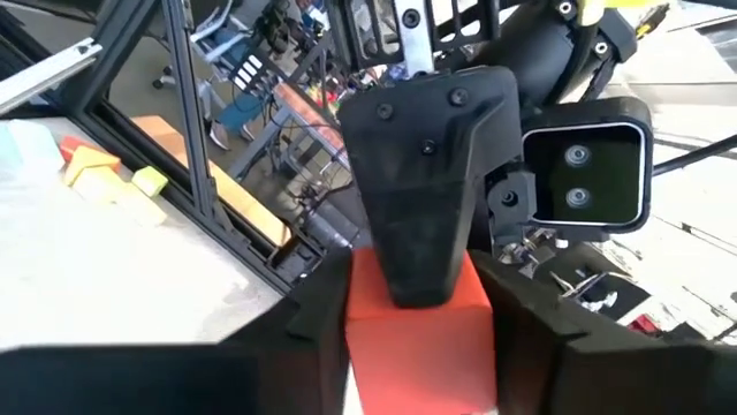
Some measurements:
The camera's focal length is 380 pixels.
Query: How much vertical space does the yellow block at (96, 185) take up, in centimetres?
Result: about 1.8 centimetres
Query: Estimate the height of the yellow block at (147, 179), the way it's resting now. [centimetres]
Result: about 3.1 centimetres
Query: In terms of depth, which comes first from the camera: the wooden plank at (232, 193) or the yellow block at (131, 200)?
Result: the yellow block
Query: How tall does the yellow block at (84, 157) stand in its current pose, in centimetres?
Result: about 2.7 centimetres
